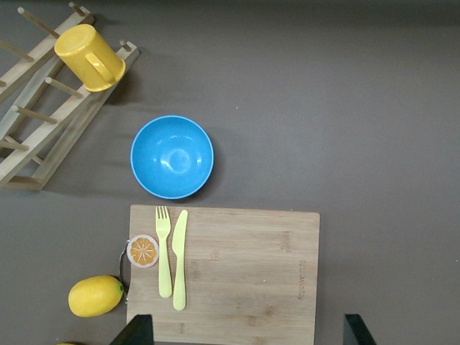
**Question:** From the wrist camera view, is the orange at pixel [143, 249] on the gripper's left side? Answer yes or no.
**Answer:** yes

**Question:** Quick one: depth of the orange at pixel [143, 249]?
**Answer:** It's about 21.9 inches away.

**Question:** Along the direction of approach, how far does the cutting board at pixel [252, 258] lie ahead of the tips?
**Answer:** Still 15.4 inches.

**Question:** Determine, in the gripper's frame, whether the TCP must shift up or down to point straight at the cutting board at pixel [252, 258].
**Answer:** Shift down.

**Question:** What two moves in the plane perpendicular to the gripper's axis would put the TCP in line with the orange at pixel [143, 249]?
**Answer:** It's 8.2 inches to the left and 2.3 inches down in the gripper's frame.

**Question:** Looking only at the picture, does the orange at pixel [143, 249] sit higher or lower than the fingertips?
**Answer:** In the picture, the orange at pixel [143, 249] appears higher than the fingertips.

